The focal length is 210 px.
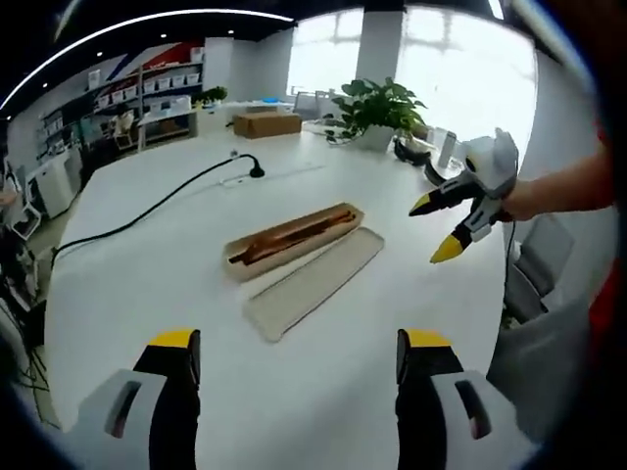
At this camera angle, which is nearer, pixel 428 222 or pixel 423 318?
pixel 423 318

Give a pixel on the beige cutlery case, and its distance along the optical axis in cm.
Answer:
[294, 241], 29.6 cm

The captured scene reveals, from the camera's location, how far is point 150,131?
322.6cm

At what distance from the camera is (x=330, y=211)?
35.5 cm

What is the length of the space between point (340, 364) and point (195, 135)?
305.9 cm

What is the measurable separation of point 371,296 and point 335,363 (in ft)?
0.335

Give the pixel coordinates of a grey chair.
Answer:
(533,265)

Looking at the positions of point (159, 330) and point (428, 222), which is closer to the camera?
point (159, 330)

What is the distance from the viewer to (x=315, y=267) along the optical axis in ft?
0.907

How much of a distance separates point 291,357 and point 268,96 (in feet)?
17.748

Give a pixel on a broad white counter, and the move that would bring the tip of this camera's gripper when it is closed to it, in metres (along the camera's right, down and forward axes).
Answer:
[147,284], offset (-0.210, 0.012, 0.086)

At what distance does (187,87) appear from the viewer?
3508mm

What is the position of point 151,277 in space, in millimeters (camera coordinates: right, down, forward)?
(-212, 55, 220)

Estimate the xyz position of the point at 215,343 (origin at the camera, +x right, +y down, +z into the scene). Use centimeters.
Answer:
(-9.5, 10.8, 17.7)

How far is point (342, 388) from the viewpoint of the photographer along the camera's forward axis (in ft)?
0.518

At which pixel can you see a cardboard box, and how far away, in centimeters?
(266, 125), 80.0 centimeters

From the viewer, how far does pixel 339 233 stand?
0.327 metres

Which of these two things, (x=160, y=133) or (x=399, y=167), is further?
(x=160, y=133)

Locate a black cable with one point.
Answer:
(147, 211)

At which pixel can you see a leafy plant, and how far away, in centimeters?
(377, 106), 73.8 centimeters

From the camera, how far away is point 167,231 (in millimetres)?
292

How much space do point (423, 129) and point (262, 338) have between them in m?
2.054

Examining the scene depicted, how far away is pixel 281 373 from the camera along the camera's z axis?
165 millimetres
